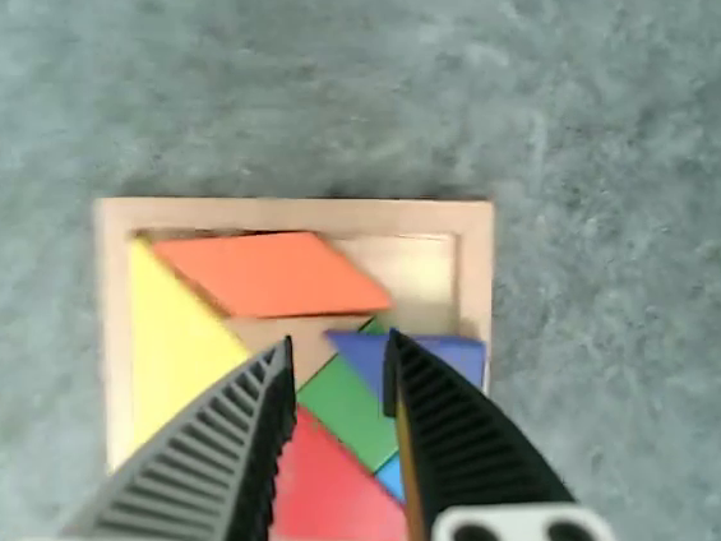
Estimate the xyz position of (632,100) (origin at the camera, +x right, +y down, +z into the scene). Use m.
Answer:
(0.083, -0.052, 0.181)

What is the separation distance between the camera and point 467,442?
0.10 metres

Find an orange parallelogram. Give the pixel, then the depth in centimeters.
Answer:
(268,273), 18.0 centimeters

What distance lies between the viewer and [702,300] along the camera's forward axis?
0.19 metres

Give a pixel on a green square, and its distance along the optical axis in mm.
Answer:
(351,407), 178 mm

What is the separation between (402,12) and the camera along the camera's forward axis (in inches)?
7.09

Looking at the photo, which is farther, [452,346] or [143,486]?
[452,346]

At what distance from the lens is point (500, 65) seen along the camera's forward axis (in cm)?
18.1

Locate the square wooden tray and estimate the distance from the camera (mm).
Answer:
(295, 211), 181 mm

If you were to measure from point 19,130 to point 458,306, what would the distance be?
0.15 m

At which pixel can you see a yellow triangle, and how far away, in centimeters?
(174, 337), 18.1 centimeters

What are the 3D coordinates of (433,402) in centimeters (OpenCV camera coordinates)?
(1.3, 2.4, 10.7)

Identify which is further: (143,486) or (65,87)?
(65,87)

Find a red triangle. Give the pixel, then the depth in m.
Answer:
(327, 490), 0.180 m

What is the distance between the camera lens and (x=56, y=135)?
0.19m

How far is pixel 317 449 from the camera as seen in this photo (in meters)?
0.18

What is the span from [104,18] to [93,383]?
119 mm

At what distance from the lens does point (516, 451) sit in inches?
3.68

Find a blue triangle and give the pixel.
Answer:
(442, 355)

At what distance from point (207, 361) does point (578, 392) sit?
0.394 feet

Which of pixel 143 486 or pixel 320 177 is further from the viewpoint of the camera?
pixel 320 177

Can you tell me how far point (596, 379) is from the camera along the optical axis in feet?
0.62

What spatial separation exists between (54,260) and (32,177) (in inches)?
1.10
